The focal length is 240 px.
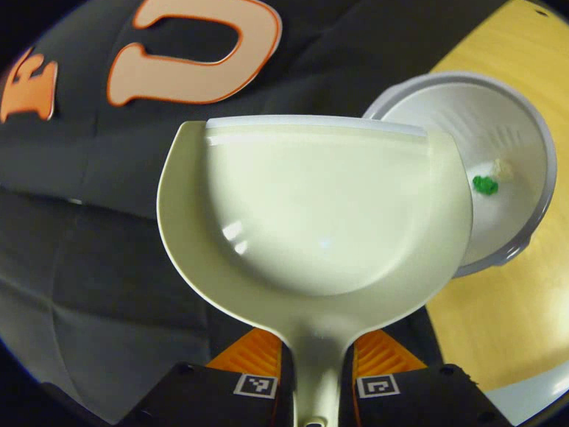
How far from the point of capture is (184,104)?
330 mm

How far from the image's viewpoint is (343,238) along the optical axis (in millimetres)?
141

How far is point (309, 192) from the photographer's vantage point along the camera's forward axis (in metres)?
0.144

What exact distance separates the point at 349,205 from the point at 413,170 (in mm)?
51

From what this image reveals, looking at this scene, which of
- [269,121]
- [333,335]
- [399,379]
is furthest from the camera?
[269,121]

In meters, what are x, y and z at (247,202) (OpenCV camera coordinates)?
(-0.024, -0.008, 0.150)

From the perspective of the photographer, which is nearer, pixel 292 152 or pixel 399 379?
pixel 399 379

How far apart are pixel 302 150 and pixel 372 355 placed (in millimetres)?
136

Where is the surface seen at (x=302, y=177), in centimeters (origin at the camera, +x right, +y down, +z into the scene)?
(1.1, -2.5, 14.4)

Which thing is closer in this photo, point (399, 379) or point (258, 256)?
point (399, 379)

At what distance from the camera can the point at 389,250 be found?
137 millimetres

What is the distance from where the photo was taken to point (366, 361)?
0.257ft

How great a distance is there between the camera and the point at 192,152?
0.151 m

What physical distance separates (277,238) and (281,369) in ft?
0.291

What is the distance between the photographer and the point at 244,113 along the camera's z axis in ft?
1.217

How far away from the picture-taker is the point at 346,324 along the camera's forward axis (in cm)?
10.6

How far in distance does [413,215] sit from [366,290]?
6.2 centimetres
